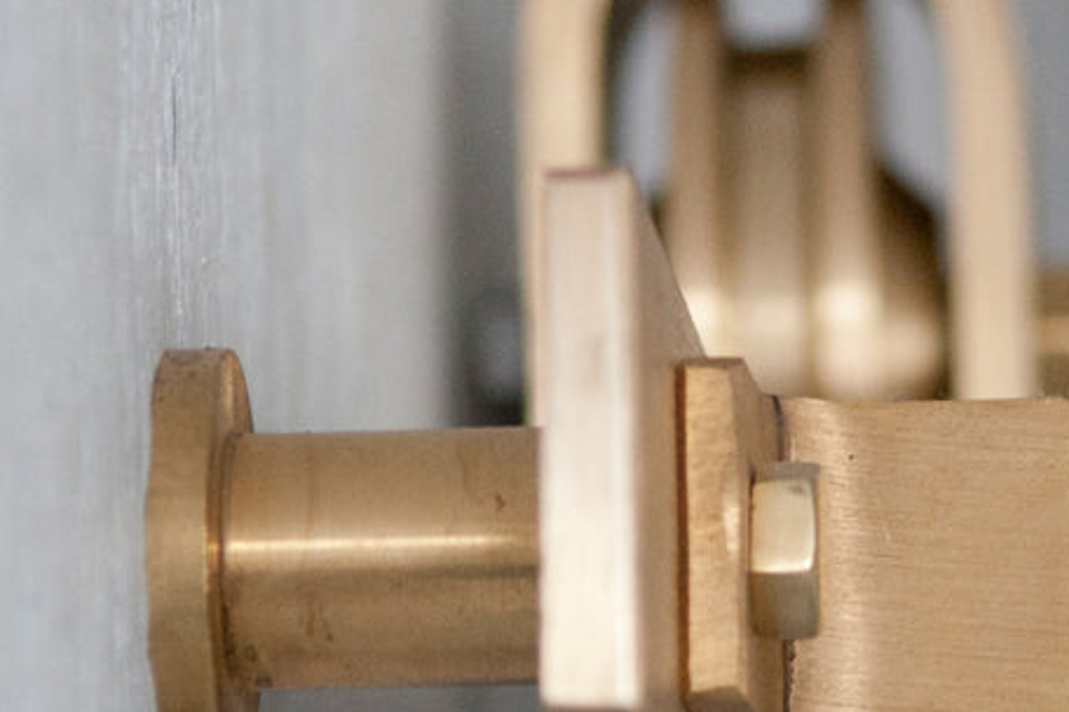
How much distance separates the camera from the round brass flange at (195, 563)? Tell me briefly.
The depth of the round brass flange at (195, 563) is 12.5 inches.

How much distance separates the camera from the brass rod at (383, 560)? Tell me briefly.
The depth of the brass rod at (383, 560) is 12.8 inches.

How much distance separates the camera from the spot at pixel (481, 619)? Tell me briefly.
The depth of the spot at pixel (481, 619) is 12.9 inches.

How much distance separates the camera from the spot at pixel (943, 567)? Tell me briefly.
The depth of the spot at pixel (943, 567) is 12.6 inches.

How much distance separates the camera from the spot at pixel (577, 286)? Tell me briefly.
The depth of the spot at pixel (577, 286) is 11.0 inches.

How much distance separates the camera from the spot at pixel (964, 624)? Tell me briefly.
The depth of the spot at pixel (964, 624) is 12.7 inches.

